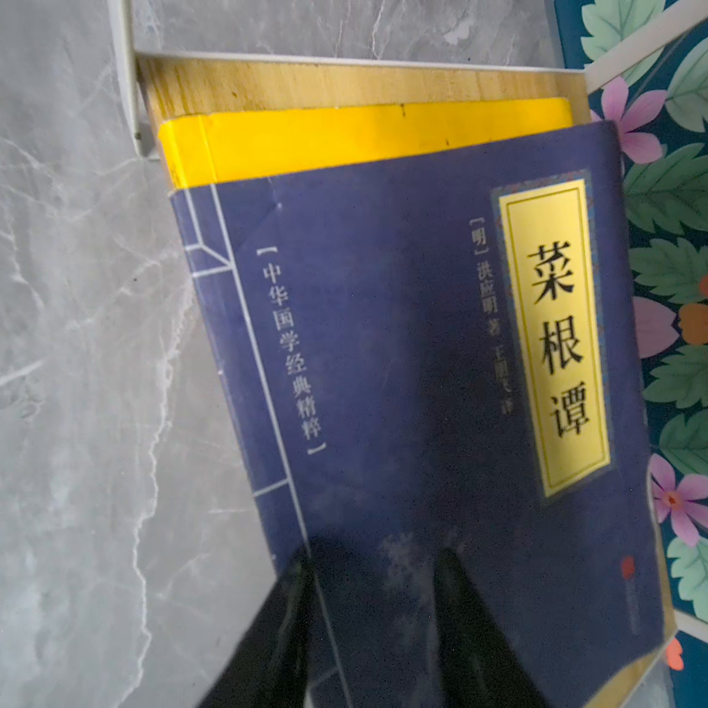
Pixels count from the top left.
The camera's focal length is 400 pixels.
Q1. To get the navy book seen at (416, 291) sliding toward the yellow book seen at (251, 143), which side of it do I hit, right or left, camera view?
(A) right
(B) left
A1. A

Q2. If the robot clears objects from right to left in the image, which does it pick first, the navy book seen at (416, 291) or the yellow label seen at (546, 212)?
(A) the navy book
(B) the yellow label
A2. B

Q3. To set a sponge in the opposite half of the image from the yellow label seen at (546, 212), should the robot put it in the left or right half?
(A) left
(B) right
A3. A

